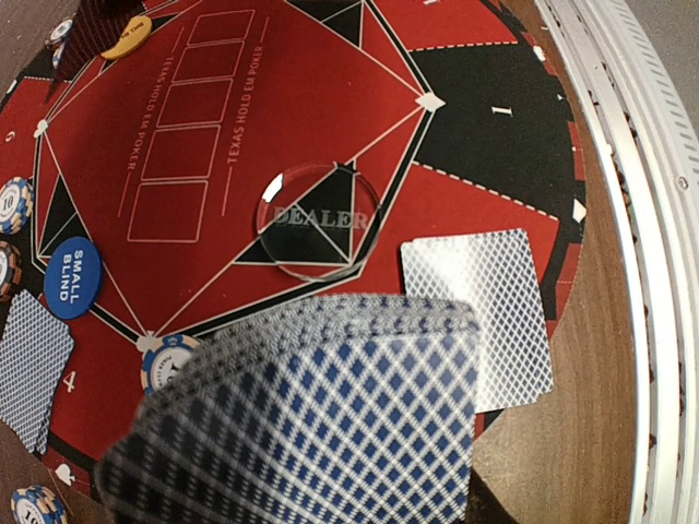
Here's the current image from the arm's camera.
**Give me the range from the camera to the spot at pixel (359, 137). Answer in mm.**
191

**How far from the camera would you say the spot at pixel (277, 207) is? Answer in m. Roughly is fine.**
0.18

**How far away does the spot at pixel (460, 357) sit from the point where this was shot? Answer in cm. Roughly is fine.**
6

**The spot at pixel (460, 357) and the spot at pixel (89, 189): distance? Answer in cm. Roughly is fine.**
23

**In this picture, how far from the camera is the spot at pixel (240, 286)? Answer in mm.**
172

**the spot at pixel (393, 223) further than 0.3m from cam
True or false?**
false

